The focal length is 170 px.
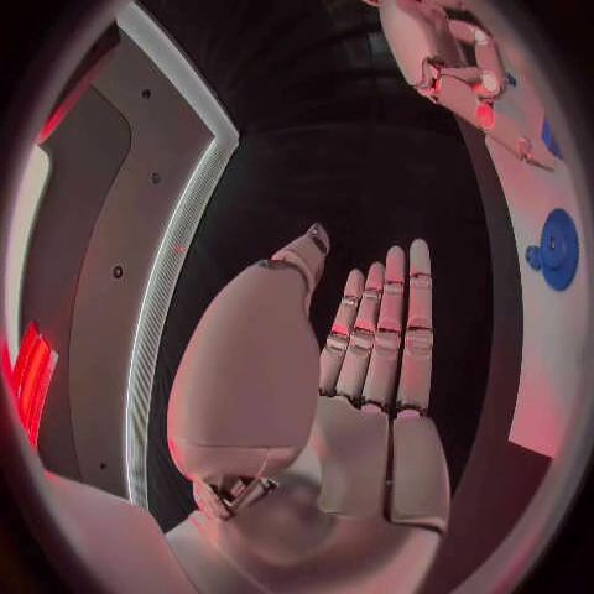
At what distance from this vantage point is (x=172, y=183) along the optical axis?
3.298 feet

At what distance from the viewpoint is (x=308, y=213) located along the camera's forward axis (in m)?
0.725

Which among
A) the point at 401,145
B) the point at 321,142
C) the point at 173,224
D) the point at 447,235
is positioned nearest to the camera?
the point at 447,235

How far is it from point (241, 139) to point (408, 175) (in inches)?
60.85

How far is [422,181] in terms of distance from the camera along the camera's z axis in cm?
53.0

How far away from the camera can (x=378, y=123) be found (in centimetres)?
69.2

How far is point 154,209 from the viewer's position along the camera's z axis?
36.59 inches

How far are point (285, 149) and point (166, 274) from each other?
112.4cm

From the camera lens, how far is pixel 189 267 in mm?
1038

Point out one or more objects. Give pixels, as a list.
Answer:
- board (545, 373)

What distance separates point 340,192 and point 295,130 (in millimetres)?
685

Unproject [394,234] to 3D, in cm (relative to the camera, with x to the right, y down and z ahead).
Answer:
(34.8, -18.5, 54.4)

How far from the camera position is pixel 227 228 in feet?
3.141

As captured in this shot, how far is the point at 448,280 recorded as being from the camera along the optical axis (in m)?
0.427

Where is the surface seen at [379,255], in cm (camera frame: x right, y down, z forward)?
(28.6, -12.0, 55.6)

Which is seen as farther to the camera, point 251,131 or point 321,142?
point 251,131

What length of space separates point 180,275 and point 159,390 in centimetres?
70.0

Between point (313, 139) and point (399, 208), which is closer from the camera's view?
point (399, 208)
